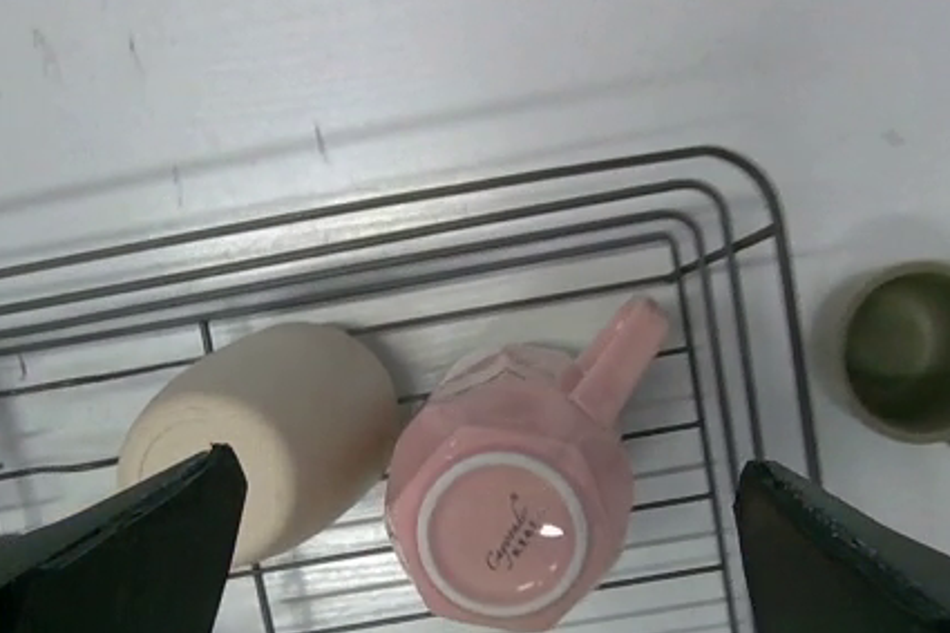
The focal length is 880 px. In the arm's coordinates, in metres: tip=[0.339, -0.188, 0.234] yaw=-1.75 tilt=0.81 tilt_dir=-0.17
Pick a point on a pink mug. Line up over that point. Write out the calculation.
Pink mug: pixel (513, 482)
Where the gripper would land: (508, 407)
Gap right in the image ~ 0.002 m
Gap up in the image ~ -0.019 m
Image right, in the arm's axes = (cos(yaw), sin(yaw)) = (cos(-1.75), sin(-1.75)) = (-0.178, -0.984)
Image up, in the arm's axes = (-sin(yaw), cos(yaw)) = (0.984, -0.178)
Move = gap right * image right + gap up * image up = 0.002 * (-0.178, -0.984) + (-0.019) * (0.984, -0.178) = (-0.019, 0.001) m
New position = tip + move = (0.339, -0.188) + (-0.019, 0.001) = (0.320, -0.187) m
Length of the move = sqrt((-0.019)**2 + 0.001**2) = 0.019 m
Lined up before moving (within 0.02 m)? 0.019 < 0.02, so yes
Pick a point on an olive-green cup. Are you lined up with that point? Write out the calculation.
Olive-green cup: pixel (915, 341)
Where the gripper would land: (508, 407)
Gap right in the image ~ 0.162 m
Gap up in the image ~ 0.016 m
Image right, in the arm's axes = (cos(yaw), sin(yaw)) = (cos(-1.75), sin(-1.75)) = (-0.178, -0.984)
Image up, in the arm's axes = (-sin(yaw), cos(yaw)) = (0.984, -0.178)
Move = gap right * image right + gap up * image up = 0.162 * (-0.178, -0.984) + 0.016 * (0.984, -0.178) = (-0.013, -0.162) m
New position = tip + move = (0.339, -0.188) + (-0.013, -0.162) = (0.326, -0.350) m
Length of the move = sqrt((-0.013)**2 + (-0.162)**2) = 0.163 m
Lined up (within 0.02 m)? 0.163 >= 0.02, so no
